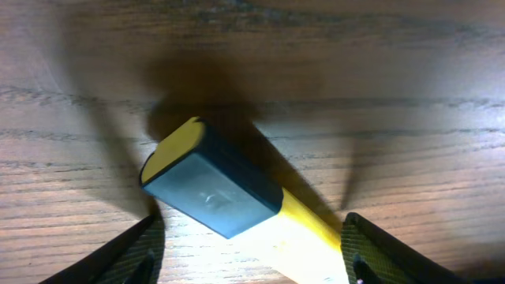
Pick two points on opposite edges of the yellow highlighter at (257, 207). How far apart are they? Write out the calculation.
Actual span ≈ 2.3 cm
Edges: (232, 241), (276, 183)
Span in pixels = √((276 − 232)² + (241 − 183)²) = 73 px
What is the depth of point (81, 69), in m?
0.06
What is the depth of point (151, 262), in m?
0.09
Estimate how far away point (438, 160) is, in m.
0.09
